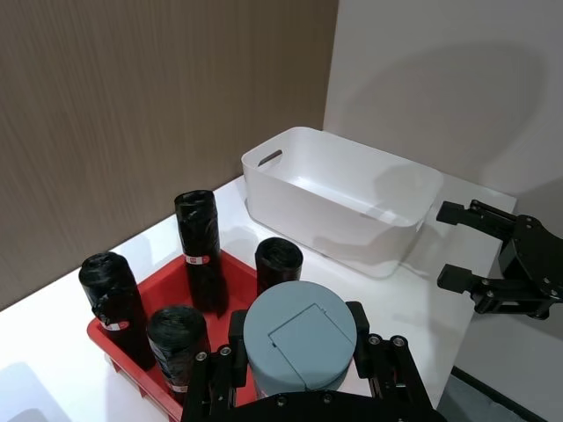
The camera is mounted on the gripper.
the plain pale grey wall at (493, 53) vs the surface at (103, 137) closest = surface at (103, 137)
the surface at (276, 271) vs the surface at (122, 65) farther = surface at (122, 65)
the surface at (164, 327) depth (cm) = 25.7
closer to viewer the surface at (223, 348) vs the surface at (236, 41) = surface at (223, 348)
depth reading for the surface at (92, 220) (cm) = 50.4
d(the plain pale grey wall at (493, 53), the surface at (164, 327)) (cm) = 72.2
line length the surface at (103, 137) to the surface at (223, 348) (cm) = 40.9
